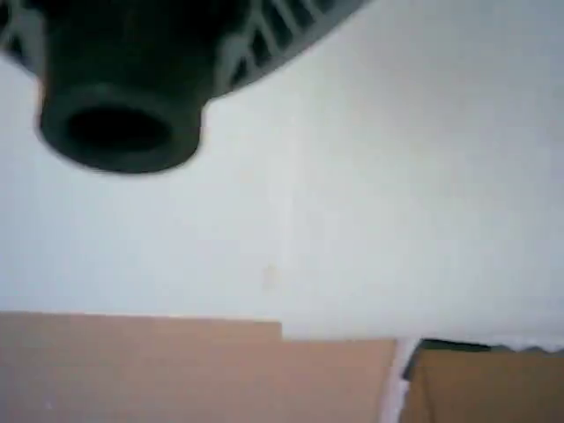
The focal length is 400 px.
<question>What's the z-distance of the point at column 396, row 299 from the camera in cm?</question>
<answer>29.8 cm</answer>
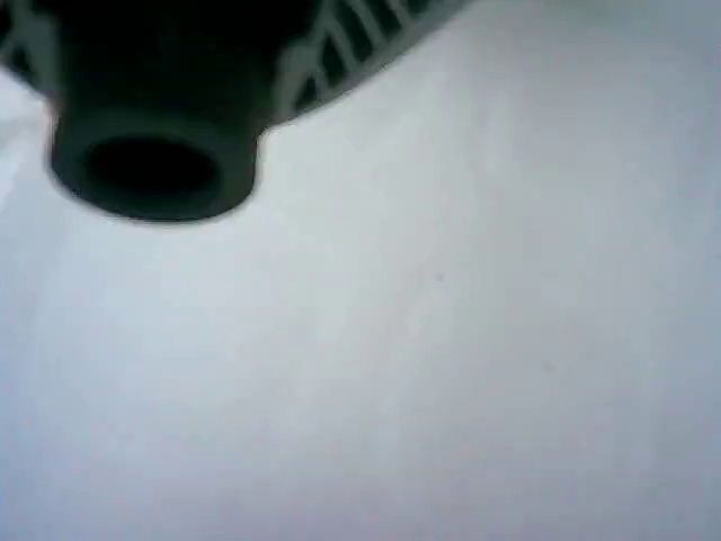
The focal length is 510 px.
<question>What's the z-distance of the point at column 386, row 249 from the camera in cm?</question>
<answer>24.6 cm</answer>
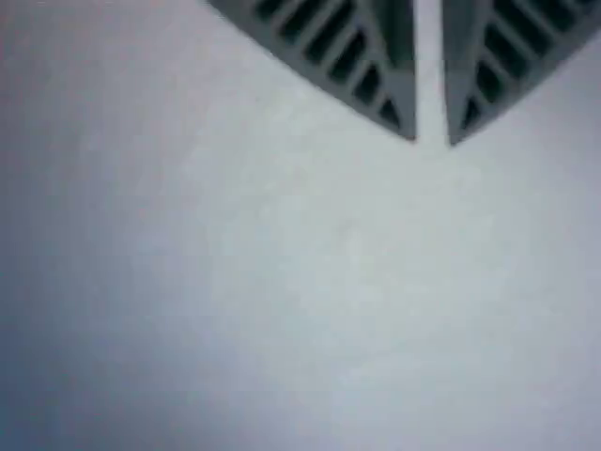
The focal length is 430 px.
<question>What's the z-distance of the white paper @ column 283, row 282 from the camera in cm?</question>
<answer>18.5 cm</answer>
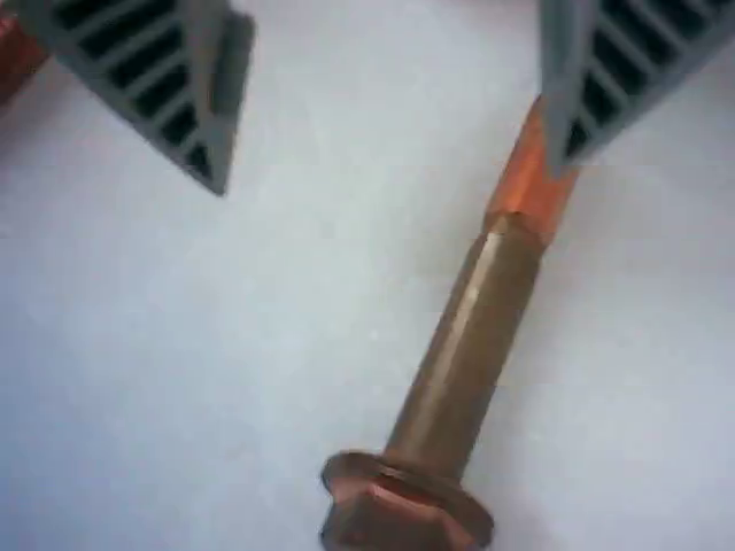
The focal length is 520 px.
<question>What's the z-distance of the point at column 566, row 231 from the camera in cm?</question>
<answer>16.1 cm</answer>
